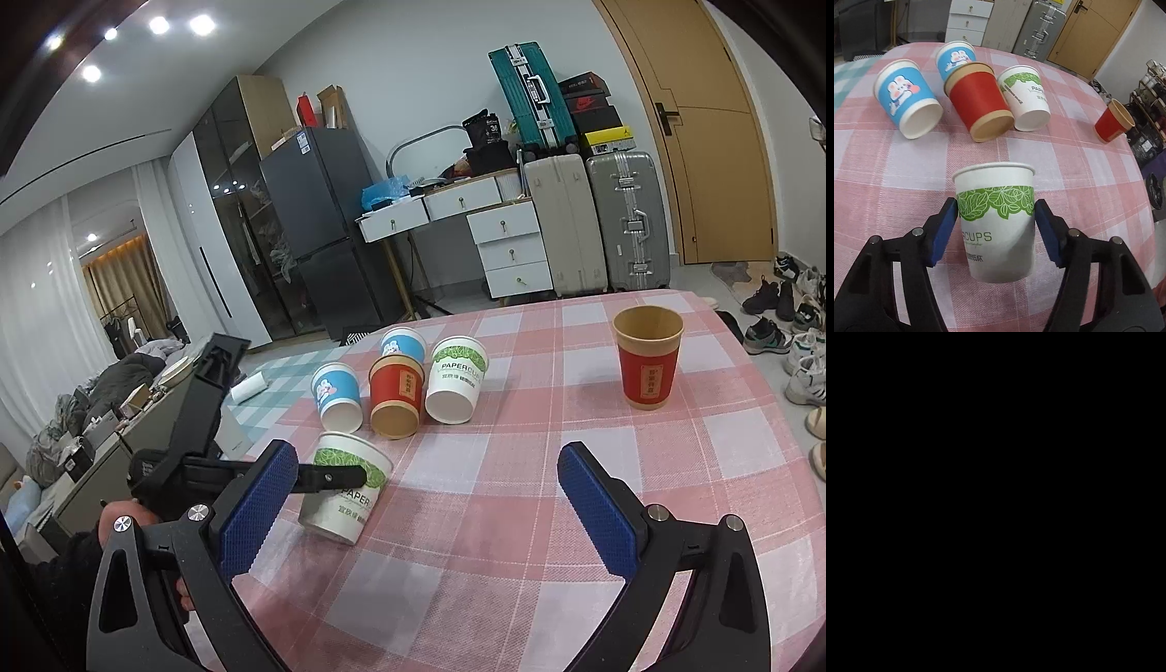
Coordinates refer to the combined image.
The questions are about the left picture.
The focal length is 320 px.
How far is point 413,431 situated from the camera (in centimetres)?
35.4

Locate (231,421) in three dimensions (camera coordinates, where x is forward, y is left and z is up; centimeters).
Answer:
(59.1, 42.7, -13.8)

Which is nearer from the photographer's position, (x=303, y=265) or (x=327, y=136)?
(x=327, y=136)

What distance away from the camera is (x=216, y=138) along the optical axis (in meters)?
1.756

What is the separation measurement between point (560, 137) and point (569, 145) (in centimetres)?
5.9

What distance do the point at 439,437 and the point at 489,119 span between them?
158.7 centimetres

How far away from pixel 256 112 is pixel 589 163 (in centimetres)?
232.5

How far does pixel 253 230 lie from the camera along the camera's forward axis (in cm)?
214.9

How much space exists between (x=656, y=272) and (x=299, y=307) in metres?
2.471

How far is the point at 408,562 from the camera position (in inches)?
8.49

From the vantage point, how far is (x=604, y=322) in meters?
0.430

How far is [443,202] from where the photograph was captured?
151.2cm

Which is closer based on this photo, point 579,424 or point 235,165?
point 579,424

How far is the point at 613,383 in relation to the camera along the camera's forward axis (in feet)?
1.024

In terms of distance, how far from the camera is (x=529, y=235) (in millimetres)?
1449

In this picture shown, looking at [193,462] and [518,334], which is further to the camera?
[518,334]

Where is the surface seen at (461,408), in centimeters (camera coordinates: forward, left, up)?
(33.5, -3.6, -5.3)

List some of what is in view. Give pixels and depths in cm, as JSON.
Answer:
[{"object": "red cup", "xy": [646, 356], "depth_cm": 22.9}]
